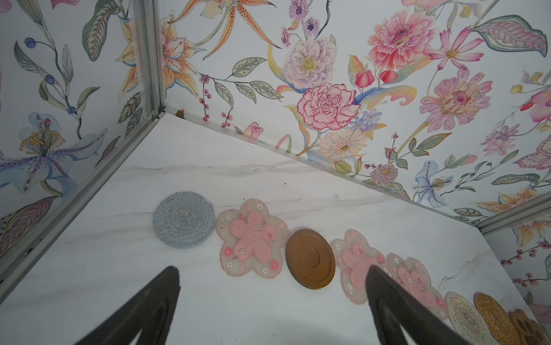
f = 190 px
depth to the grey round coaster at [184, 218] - 365 millimeters
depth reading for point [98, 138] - 401 millimeters
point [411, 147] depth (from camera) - 573 millimeters
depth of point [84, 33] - 306 millimeters
